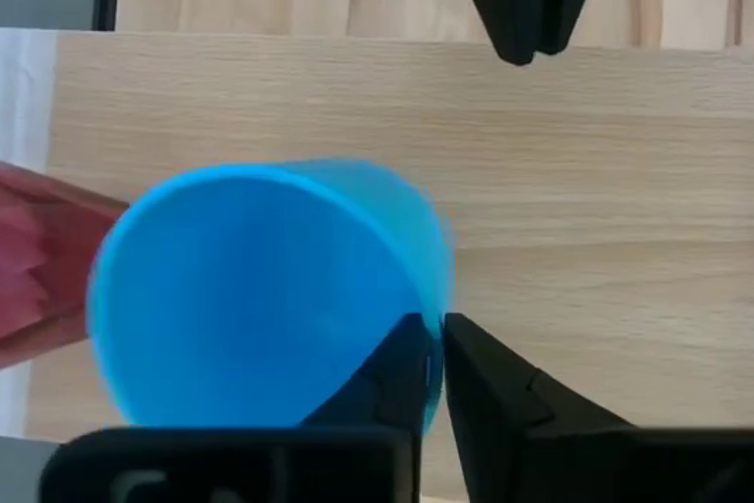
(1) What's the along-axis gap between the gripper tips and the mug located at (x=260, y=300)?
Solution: 2.6 cm
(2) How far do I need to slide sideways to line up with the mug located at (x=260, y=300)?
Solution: 5.2 cm to the left
